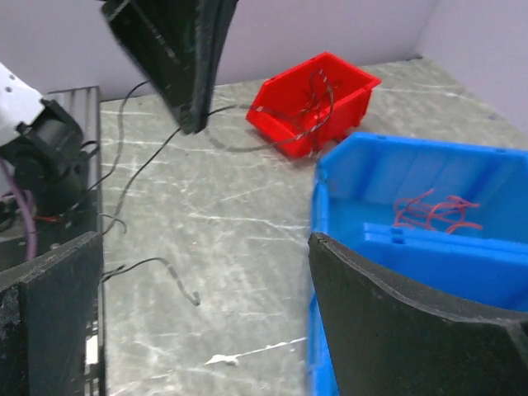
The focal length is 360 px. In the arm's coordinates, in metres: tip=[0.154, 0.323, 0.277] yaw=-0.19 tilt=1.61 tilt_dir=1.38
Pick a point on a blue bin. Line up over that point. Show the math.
Blue bin: pixel (494, 264)
Where the gripper would land: below the picture
Error right in the picture ≈ 0.259 m
Error up in the picture ≈ 0.088 m
Picture right, in the arm's axes = (cos(yaw), sin(yaw)) = (cos(-0.19), sin(-0.19)) = (0.982, -0.189)
Picture up, in the arm's axes = (-sin(yaw), cos(yaw)) = (0.189, 0.982)
Move = error right * picture right + error up * picture up = 0.259 * (0.982, -0.189) + 0.088 * (0.189, 0.982) = (0.271, 0.037) m
Goal = tip + move = (0.154, 0.323) + (0.271, 0.037) = (0.425, 0.360) m
Distance to move = sqrt(0.271^2 + 0.037^2) = 0.274 m
Lined up already (within 0.02 m)? 0.274 >= 0.02, so no
